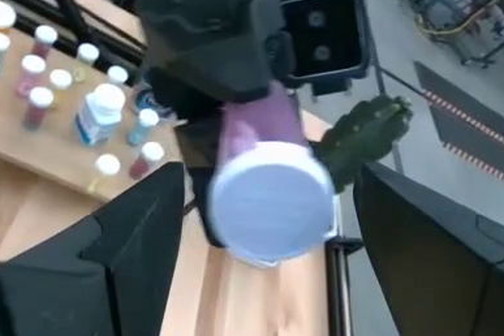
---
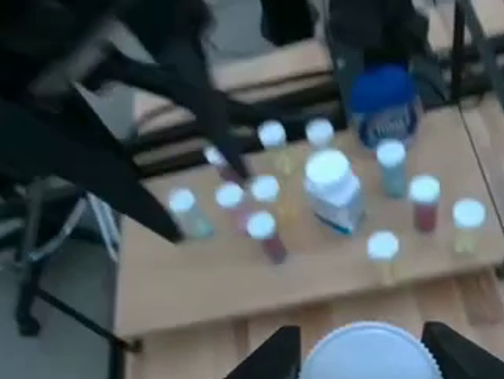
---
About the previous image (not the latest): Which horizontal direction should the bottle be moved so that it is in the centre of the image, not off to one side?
right
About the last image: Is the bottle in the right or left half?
right
